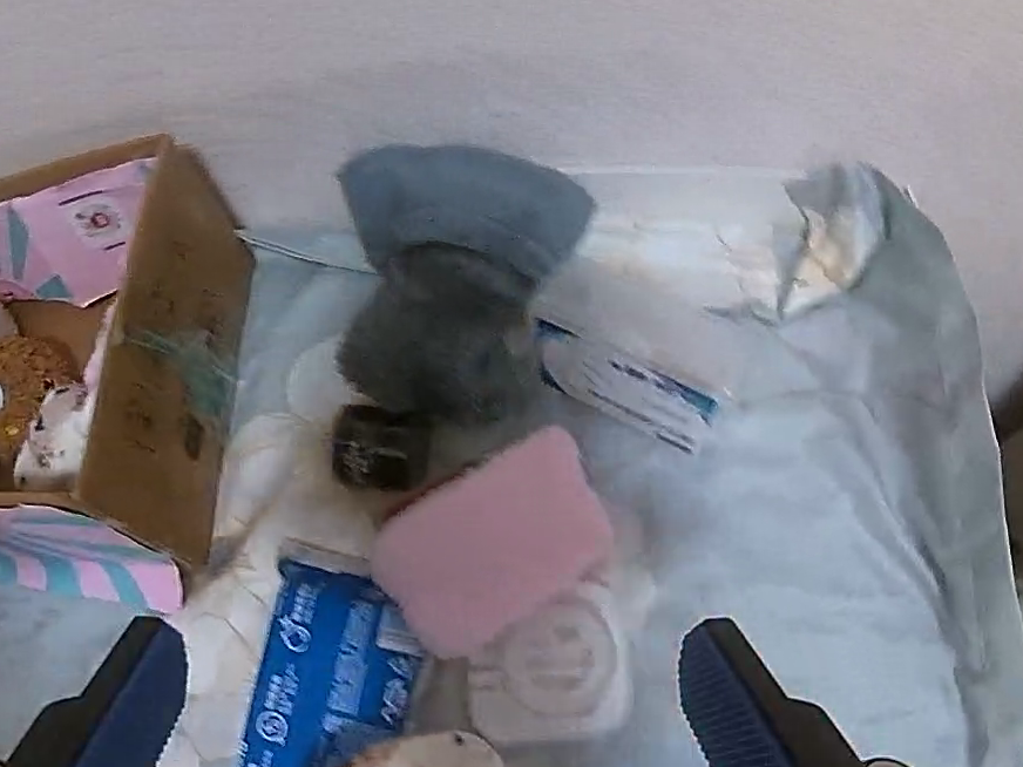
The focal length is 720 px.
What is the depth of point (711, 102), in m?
0.237
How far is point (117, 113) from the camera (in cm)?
27.3
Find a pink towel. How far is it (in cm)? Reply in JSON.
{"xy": [514, 533], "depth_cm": 22.5}
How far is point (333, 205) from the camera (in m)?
0.319
